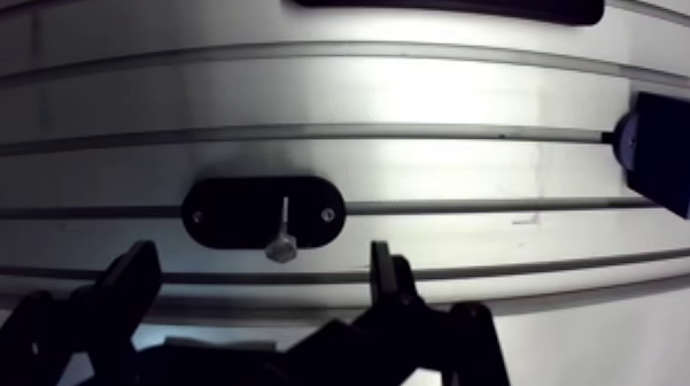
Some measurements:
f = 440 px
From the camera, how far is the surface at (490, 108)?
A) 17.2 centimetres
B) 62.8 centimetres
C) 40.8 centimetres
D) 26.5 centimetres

D

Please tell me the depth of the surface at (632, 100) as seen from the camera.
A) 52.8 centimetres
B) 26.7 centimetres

B

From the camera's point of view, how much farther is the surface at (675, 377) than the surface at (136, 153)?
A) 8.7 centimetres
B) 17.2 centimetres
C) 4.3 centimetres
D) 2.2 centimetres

A

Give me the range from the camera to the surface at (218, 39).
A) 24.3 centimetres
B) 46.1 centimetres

A

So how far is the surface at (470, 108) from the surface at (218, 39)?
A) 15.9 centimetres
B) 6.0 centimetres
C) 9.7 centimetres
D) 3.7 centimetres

A

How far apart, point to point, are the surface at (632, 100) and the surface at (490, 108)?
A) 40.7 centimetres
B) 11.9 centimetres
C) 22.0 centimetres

B

